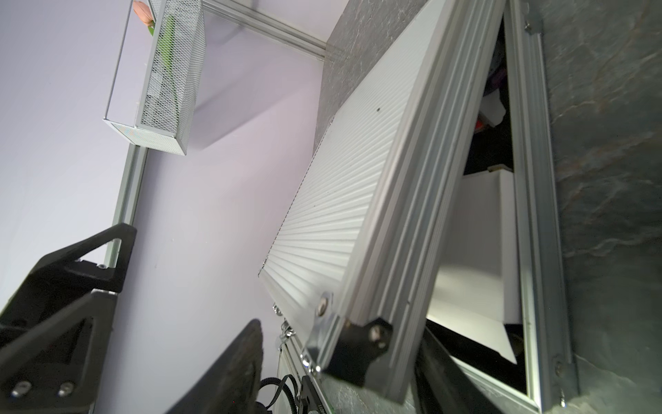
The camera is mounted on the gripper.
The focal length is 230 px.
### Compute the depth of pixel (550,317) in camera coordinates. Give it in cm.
10.9

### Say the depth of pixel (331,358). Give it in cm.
6.2

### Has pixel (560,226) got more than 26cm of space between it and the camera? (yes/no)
no

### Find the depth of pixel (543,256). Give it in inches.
4.5

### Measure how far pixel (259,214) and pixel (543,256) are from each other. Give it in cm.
57.2

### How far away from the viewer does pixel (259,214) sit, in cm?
60.4

